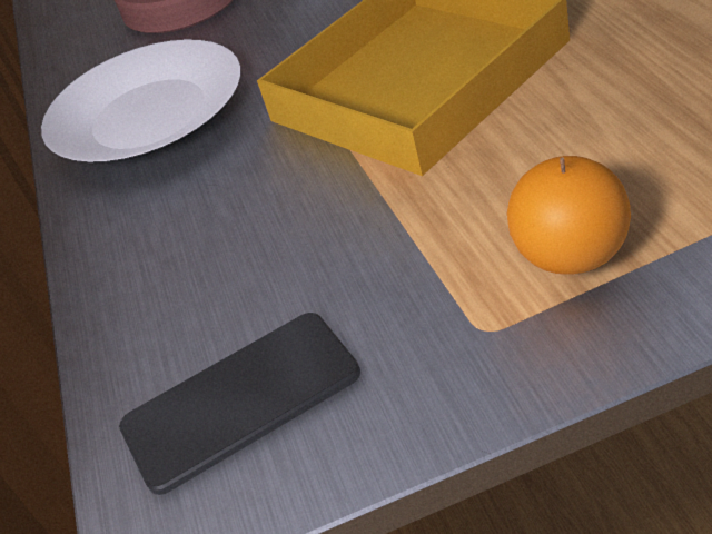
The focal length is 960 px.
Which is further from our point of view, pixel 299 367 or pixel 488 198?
pixel 488 198

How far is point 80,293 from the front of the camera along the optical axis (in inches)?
28.36

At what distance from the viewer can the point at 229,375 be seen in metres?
0.612

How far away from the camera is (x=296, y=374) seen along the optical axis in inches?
23.62

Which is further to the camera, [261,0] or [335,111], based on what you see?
[261,0]

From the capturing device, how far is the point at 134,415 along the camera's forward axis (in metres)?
0.606

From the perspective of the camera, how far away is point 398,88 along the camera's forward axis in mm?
817

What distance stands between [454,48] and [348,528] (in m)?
0.467

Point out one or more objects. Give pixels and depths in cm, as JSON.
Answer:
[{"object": "plate", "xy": [140, 100], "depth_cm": 90.1}, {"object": "phone", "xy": [236, 402], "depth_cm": 59.5}, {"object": "tray", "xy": [413, 73], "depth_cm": 82.8}]

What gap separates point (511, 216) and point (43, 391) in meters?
0.468

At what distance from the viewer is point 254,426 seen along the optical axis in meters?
0.577

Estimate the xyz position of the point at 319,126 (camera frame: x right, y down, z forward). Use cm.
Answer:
(-2.9, -11.4, 78.2)

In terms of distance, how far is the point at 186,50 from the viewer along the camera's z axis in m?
0.923

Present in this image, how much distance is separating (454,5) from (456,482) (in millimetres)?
497

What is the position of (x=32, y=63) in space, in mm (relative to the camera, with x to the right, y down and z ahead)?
(-341, -214, 1018)

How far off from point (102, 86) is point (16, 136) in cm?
31.3

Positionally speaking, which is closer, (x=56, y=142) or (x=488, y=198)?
(x=488, y=198)

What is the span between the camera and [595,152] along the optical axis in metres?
0.701
